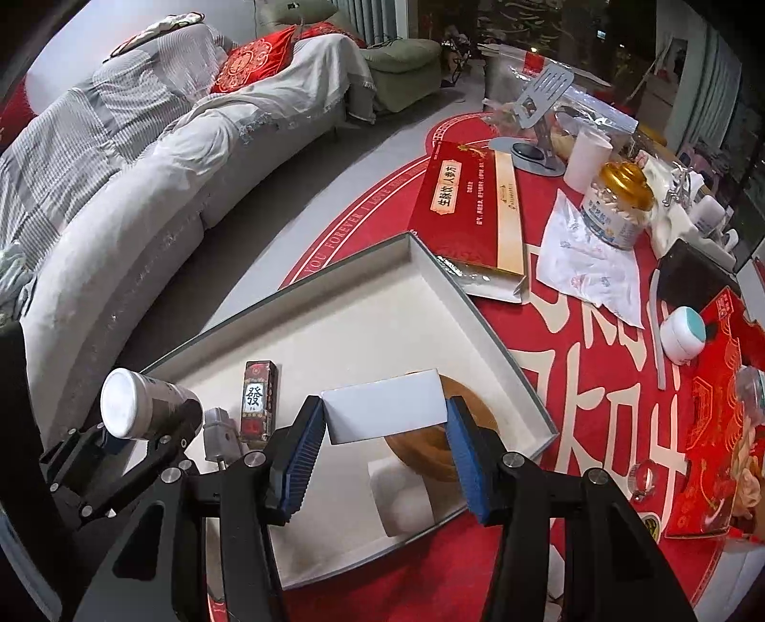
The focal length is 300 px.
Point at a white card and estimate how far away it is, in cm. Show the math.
Pixel: (407, 402)
Opposite edges: (379, 381), (390, 434)
Size in the image = √((390 − 379)² + (434 − 381)²) = 54 px
Actual size ≈ 2.2 cm
Depth = focal length × actual size / size in the image = 300 × 2.2 / 54 = 12.2 cm
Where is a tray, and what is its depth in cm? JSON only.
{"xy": [383, 312], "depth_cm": 25.3}
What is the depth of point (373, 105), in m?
1.18
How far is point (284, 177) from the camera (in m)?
1.14
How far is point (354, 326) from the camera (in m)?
0.25
